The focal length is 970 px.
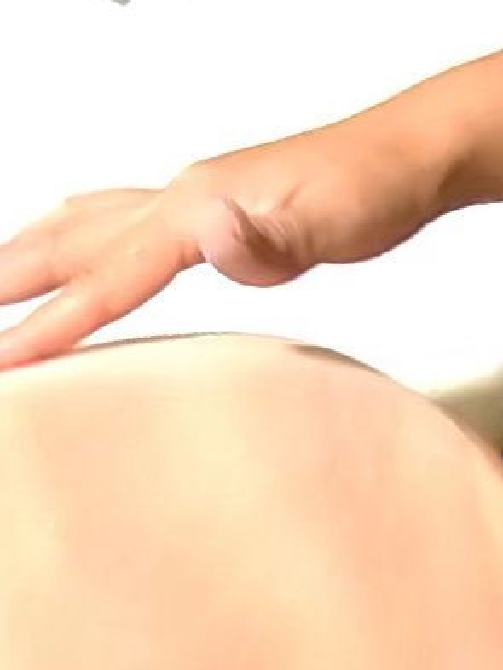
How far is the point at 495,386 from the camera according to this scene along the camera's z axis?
0.477 meters

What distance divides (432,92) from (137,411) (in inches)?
5.53

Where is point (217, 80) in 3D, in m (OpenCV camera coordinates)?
(-0.019, -0.147, 0.571)

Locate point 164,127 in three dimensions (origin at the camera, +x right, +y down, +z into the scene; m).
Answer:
(-0.050, -0.122, 0.582)

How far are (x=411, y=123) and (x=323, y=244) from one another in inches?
2.42

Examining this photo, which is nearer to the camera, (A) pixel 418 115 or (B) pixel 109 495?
(B) pixel 109 495

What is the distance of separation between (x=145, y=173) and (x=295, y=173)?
34.4 cm

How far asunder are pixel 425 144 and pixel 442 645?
13.8cm

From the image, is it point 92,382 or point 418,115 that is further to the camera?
point 418,115

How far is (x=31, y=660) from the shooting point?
0.227m

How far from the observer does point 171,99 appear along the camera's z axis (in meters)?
0.575

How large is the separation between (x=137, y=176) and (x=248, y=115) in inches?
3.00

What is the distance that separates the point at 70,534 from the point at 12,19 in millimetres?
428

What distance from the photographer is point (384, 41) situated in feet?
1.868

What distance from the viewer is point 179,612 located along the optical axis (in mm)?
227

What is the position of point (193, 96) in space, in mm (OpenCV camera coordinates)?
(-33, -139, 575)

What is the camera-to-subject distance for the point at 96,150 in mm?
594

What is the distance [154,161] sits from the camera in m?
0.592

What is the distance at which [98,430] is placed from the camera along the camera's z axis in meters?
0.225

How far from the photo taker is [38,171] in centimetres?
60.6
